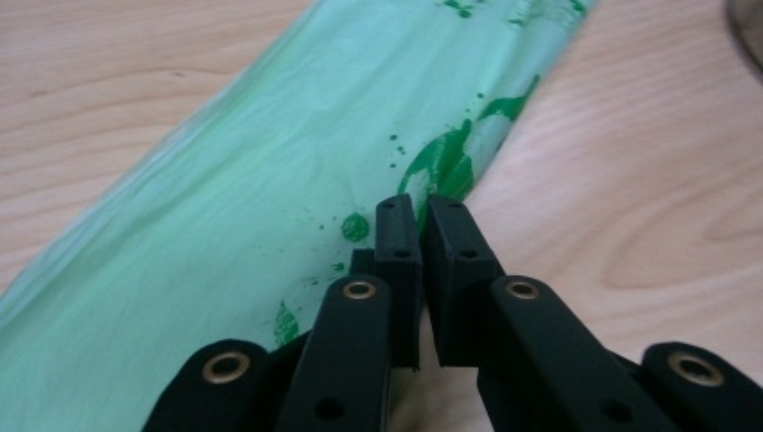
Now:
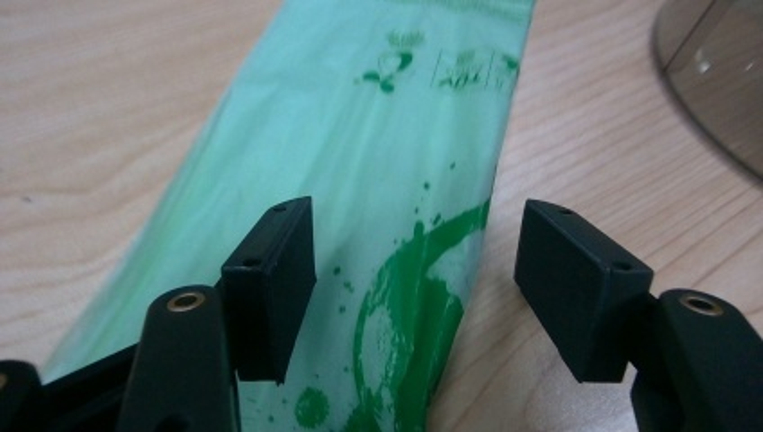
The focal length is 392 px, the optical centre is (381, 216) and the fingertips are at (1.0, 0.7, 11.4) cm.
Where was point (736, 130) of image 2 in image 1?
out of view
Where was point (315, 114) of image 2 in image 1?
[397, 21]
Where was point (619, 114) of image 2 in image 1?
[691, 60]
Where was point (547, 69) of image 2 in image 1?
[629, 18]
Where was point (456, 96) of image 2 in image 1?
[521, 30]
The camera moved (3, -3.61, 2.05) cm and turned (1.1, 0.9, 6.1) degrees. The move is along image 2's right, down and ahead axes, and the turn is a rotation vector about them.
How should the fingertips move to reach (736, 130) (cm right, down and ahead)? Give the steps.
In image 1: out of view, so can't triangulate
Depth by eye ≈ 13.2 cm
Right of the camera = (x - centre x) × depth / focal length = (736 - 381) × 13.2 / 392 = 12.0 cm
Down from the camera = (y - centre y) × depth / focal length = (130 - 216) × 13.2 / 392 = -2.9 cm
From the fingertips = (right, down, depth) - fingertips = (12.0, -2.9, 13.2) - (1.0, 0.7, 11.4) = (11.0, -3.6, 1.8) cm
Is that point where the fingertips would close? no
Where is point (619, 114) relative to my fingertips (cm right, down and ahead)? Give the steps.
In image 1: (691, 60)
Lens distortion: small
Without the rotation = (691, 60) rotated by (-1.1, -0.9, -6.1) degrees = (661, 39)
Parallax in y = 39 - 114 = -75 px
Pixels from centre = 39 - 216 = -177 px
Depth = (focal length × move down - pixels from centre × move ahead) / parallax = (392 × (-3.61) - (-177) × 2.05) / (-75) = (-1415.12 - (-362.85)) / (-75) = -1052.27 / (-75) = 14.0 cm
Right of the camera = (x - centre x) × depth / focal length = (619 - 381) × 14.0 / 392 = 8.5 cm
Down from the camera = (y - centre y) × depth / focal length = (114 - 216) × 14.0 / 392 = -3.6 cm
From the fingertips = (right, down, depth) - fingertips = (8.5, -3.6, 14.0) - (1.0, 0.7, 11.4) = (7.5, -4.3, 2.6) cm
Is that point where the fingertips would close? no
